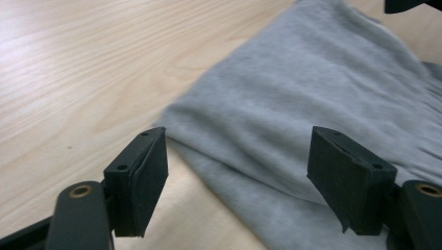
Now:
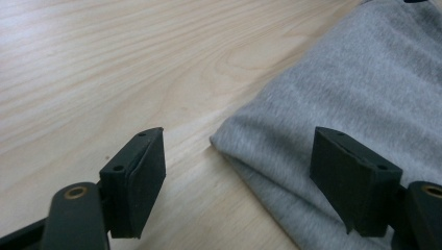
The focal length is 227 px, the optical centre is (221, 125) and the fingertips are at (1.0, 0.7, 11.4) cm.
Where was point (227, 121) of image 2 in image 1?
[164, 109]
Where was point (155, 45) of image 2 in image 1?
[113, 58]
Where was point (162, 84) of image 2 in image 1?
[117, 88]
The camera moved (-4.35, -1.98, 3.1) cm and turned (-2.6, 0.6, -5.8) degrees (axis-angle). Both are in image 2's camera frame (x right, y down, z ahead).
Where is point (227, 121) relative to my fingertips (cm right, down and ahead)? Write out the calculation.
Match in image 1: (164, 109)
Lens distortion: small
Without the rotation = (164, 109) rotated by (2.6, -0.6, 5.8) degrees = (164, 93)
Parallax in x = 164 - 227 = -63 px
Pixels from centre = 164 - 221 = -57 px
Depth = (focal length * move right - pixels from centre * move ahead) / parallax = (227 * (-4.35) - (-57) * 3.1) / (-63) = (-987.45 - (-176.7)) / (-63) = -810.75 / (-63) = 12.9 cm
Right of the camera = (x - centre x) * depth / focal length = (227 - 221) * 12.9 / 227 = 0.3 cm
Down from the camera = (y - centre y) * depth / focal length = (121 - 125) * 12.9 / 227 = -0.2 cm
Offset = (right, down, depth) - fingertips = (0.3, -0.2, 12.9) - (1.0, 0.7, 11.4) = (-0.7, -0.9, 1.5) cm
Would closing now pinch that exact spot? no
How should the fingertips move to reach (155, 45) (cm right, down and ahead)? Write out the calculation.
Match in image 1: (113, 58)
Lens distortion: small
Without the rotation = (113, 58) rotated by (2.6, -0.6, 5.8) degrees = (116, 35)
Parallax in x = 116 - 155 = -39 px
Pixels from centre = 116 - 221 = -105 px
Depth = (focal length * move right - pixels from centre * move ahead) / parallax = (227 * (-4.35) - (-105) * 3.1) / (-39) = (-987.45 - (-325.5)) / (-39) = -661.95 / (-39) = 17.0 cm
Right of the camera = (x - centre x) * depth / focal length = (155 - 221) * 17.0 / 227 = -4.9 cm
Down from the camera = (y - centre y) * depth / focal length = (45 - 125) * 17.0 / 227 = -6.0 cm
Offset = (right, down, depth) - fingertips = (-4.9, -6.0, 17.0) - (1.0, 0.7, 11.4) = (-5.9, -6.7, 5.6) cm
Would closing now pinch that exact spot? no
